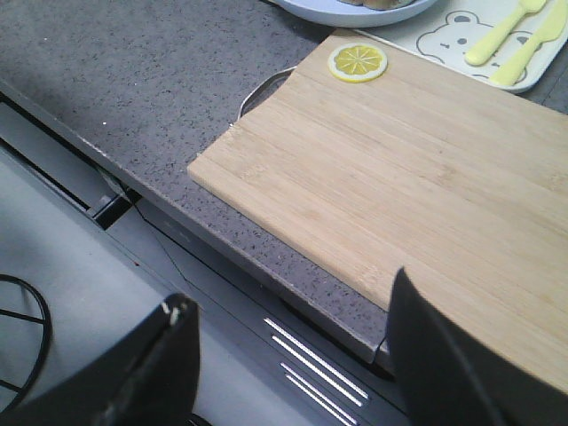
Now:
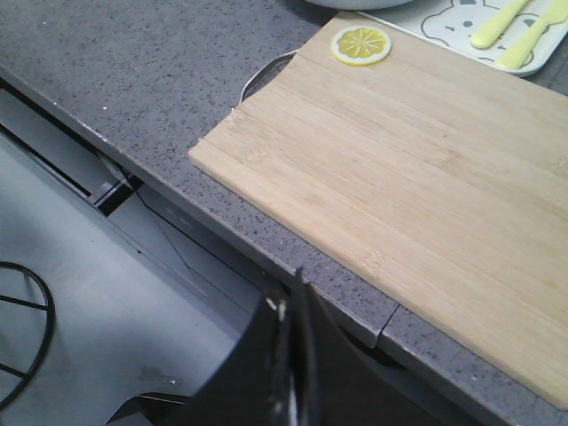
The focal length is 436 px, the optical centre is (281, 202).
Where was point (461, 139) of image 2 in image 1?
[457, 155]
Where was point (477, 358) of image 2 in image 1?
hidden
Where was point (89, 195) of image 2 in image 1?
[87, 209]
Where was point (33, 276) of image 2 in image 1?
[30, 289]
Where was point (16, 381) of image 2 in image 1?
[12, 395]
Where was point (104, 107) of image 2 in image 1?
[104, 123]
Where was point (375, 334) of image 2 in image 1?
[373, 349]
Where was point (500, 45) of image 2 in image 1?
[494, 62]
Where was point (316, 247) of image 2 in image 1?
[313, 262]
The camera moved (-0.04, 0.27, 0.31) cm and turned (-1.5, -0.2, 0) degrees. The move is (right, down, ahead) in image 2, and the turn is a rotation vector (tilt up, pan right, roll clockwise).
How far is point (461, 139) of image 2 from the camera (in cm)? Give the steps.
Match in image 1: (457, 155)
Lens distortion: small
Without the rotation = (457, 155) rotated by (1.5, 0.2, 0) degrees = (459, 143)
Shift in y = 143 - 139 = 4 px, too small to triangulate
Estimated depth ~ 36.3 cm
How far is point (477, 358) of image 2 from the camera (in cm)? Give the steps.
Match in image 1: hidden, so can't triangulate
Estimated depth ~ 28.7 cm
